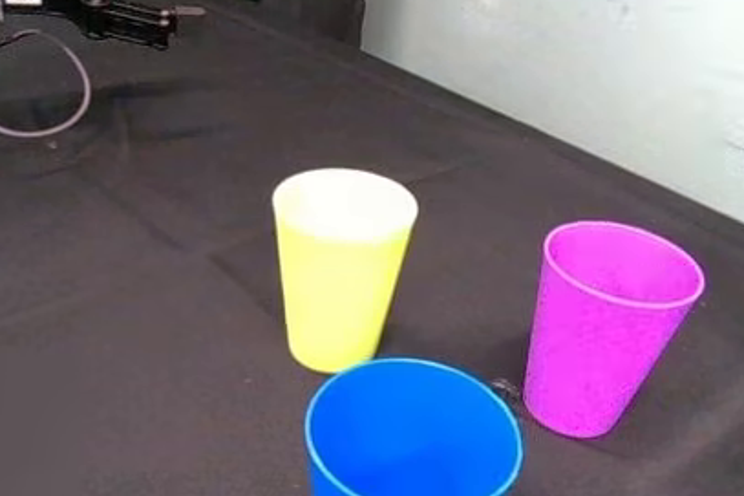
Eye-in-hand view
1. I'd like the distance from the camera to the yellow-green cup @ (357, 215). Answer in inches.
~13.7 in
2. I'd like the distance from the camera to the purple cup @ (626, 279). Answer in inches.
~13.0 in
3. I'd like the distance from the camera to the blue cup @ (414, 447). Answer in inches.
~10.0 in
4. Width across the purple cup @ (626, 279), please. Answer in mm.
~56 mm
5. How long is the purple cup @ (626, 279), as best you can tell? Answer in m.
~0.094 m
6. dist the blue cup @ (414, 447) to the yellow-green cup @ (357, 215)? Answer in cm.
~13.6 cm
